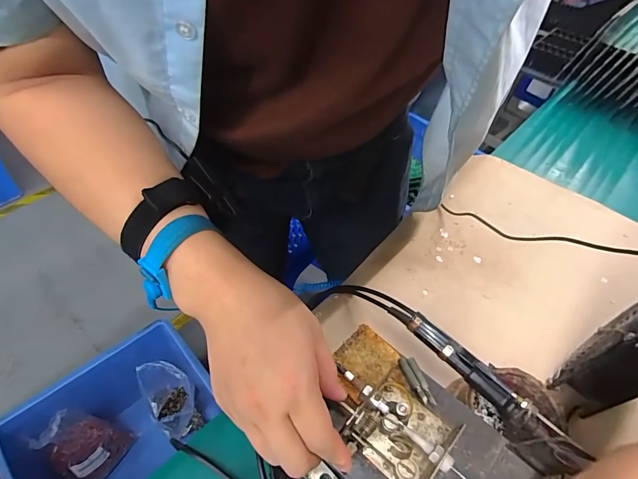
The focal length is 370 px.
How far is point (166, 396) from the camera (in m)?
0.918
